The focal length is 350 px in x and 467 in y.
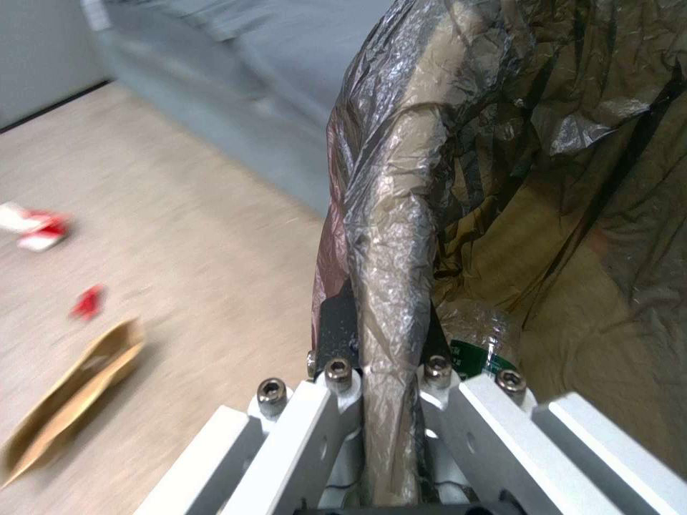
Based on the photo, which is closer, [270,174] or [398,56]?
[398,56]

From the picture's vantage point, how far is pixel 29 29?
114.4 cm

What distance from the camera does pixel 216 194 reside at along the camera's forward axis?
32.77 inches

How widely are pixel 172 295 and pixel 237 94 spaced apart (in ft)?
1.033

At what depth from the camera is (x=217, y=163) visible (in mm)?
894

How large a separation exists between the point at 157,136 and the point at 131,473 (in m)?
0.753

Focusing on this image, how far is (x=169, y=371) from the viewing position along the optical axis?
0.580 metres

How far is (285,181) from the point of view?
0.709 meters

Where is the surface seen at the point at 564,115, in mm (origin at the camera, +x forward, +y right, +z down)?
(195, 127, -63)

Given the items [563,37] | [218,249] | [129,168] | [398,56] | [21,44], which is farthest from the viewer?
[21,44]

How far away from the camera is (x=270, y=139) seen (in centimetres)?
65.7

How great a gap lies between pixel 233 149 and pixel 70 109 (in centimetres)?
83.4

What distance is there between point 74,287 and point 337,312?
780mm

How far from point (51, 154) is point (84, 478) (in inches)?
33.90

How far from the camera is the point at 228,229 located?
0.766 meters

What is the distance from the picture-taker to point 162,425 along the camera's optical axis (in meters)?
0.526

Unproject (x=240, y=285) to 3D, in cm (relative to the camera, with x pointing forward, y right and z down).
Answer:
(67.7, -19.6, 3.4)

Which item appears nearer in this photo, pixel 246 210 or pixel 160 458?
pixel 160 458

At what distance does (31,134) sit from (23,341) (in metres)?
0.773

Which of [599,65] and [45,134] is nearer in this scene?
[599,65]

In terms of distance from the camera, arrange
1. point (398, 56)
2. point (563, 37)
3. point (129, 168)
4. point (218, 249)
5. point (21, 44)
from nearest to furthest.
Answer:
1. point (398, 56)
2. point (563, 37)
3. point (218, 249)
4. point (129, 168)
5. point (21, 44)

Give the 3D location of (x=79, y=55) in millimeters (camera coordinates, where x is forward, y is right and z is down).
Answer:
(1276, -971, -578)

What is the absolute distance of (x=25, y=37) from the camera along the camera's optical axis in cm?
114.6
